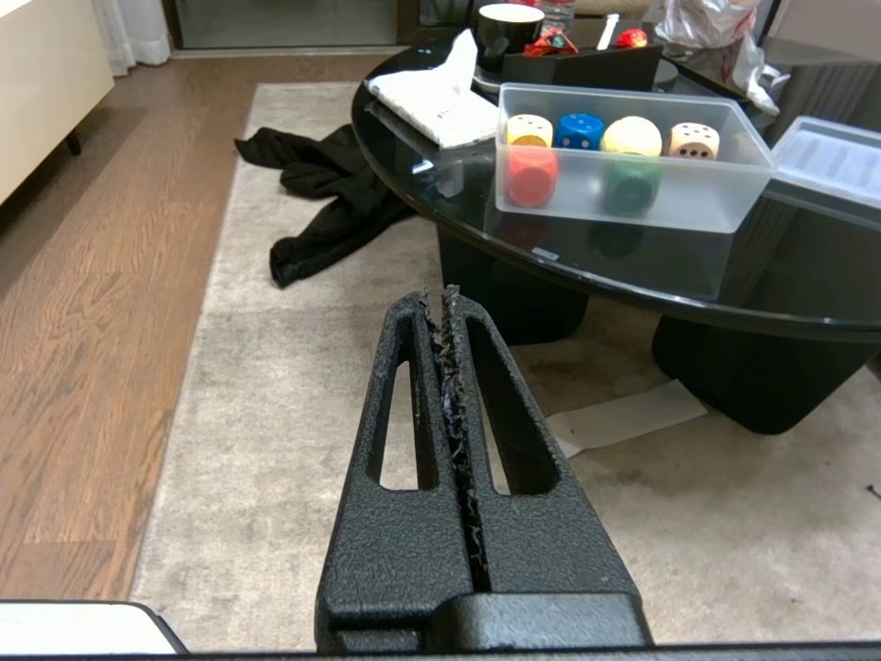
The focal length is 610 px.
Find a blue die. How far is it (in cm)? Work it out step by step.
Pixel: (582, 127)
Edge pixels: (557, 128), (602, 133)
Apparent size = √((602 − 557)² + (133 − 128)²) = 45 px
Actual size ≈ 4.7 cm
Distance from the camera = focal length × actual size ÷ apparent size = 610 × 4.7 ÷ 45 = 63.7 cm
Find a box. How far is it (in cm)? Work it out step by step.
Pixel: (684, 194)
Edge pixels: (496, 146), (774, 170)
Apparent size = √((774 − 496)² + (170 − 146)²) = 279 px
Actual size ≈ 24.7 cm
Distance from the camera = focal length × actual size ÷ apparent size = 610 × 24.7 ÷ 279 = 54.0 cm
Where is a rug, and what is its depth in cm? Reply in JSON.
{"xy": [769, 554], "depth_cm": 77.9}
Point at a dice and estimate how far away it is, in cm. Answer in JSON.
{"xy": [692, 136], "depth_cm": 64.4}
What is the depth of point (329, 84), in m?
2.028
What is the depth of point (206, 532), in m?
0.799
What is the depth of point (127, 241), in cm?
131.8
